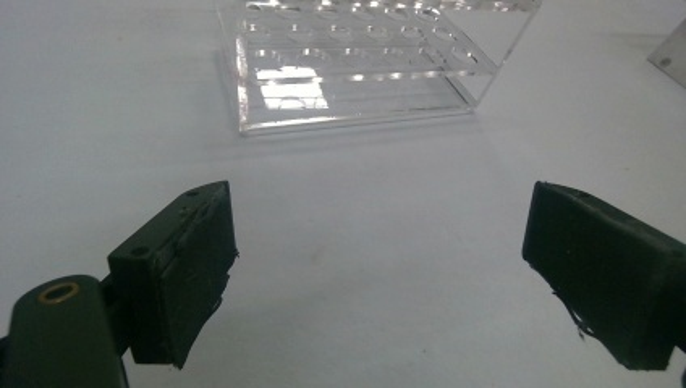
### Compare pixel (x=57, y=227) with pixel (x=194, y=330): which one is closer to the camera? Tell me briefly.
It looks like pixel (x=194, y=330) is nearer.

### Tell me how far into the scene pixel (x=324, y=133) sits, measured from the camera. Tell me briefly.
Estimated at 7.6 inches.

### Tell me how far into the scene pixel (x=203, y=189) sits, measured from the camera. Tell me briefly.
The depth is 3.4 inches.

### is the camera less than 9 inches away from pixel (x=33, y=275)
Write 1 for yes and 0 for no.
1

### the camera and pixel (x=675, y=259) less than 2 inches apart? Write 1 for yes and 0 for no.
0

